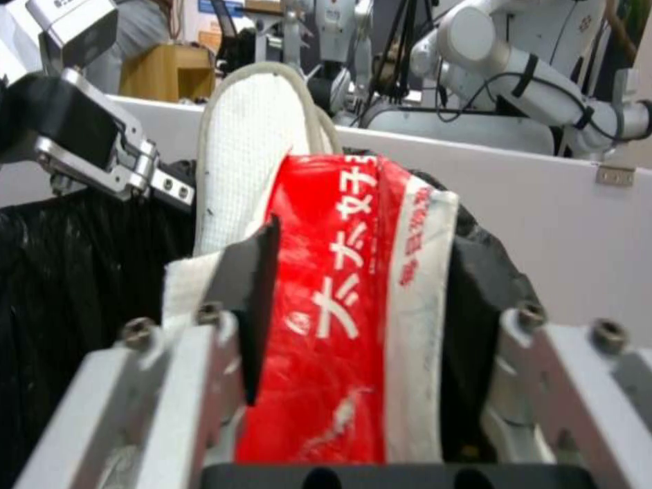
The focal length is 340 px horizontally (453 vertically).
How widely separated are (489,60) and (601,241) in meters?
0.430

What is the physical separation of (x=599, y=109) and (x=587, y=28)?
191 millimetres

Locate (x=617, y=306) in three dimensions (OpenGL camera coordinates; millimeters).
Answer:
(397, -64, -457)

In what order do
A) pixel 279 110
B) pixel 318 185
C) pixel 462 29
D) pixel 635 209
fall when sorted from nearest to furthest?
1. pixel 318 185
2. pixel 279 110
3. pixel 635 209
4. pixel 462 29

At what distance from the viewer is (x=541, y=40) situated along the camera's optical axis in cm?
76.0

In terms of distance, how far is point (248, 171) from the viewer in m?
0.213

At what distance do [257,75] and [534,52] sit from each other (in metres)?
0.789

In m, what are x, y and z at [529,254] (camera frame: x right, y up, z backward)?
(0.267, -0.009, -0.442)

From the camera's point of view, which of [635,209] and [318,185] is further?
[635,209]

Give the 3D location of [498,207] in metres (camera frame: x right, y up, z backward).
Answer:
(0.219, 0.036, -0.426)

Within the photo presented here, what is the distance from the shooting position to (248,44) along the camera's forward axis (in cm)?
216.5

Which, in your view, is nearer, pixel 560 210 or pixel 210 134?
pixel 210 134

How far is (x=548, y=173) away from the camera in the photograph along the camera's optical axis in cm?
41.3

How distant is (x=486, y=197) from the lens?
1.388 feet

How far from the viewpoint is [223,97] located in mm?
233

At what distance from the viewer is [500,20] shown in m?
0.753

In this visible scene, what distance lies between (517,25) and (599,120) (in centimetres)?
24.0

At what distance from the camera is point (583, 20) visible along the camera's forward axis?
2.595 ft

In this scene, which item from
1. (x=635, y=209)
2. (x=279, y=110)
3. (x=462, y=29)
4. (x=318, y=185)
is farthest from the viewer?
(x=462, y=29)

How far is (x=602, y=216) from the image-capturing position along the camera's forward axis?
424 mm

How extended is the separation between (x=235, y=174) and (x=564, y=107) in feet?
2.679

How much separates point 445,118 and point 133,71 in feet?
4.042
